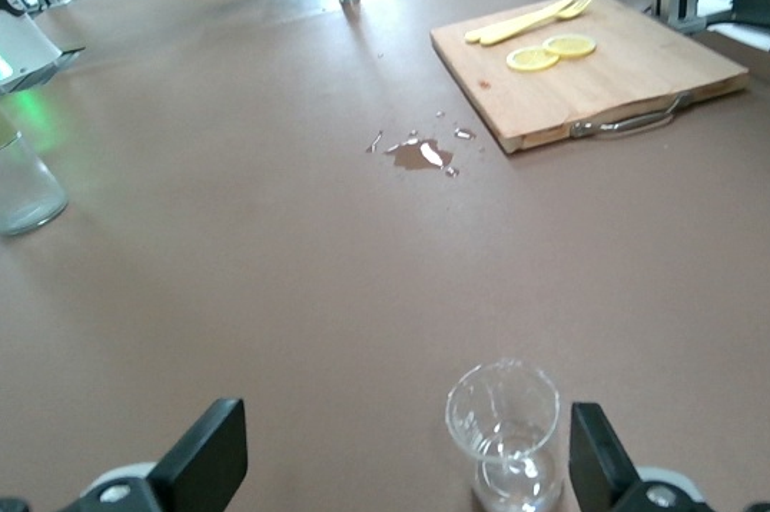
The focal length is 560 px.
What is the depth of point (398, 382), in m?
0.322
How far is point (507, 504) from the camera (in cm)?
25.1
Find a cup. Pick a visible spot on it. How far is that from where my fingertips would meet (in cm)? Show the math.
Where the fingertips would meet: at (413, 414), depth ≈ 16.4 cm
Cup: at (505, 402), depth ≈ 29.6 cm
Forward = object depth - fingertip depth = 29.6 - 16.4 = 13.2 cm
Right of the fingertips ≈ 4.1 cm
Down from the fingertips ≈ 4.2 cm
Total distance = √(forward² + right² + down²) = √(13.2² + 4.1² + 4.2²) = 14.4 cm
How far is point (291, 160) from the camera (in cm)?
56.3
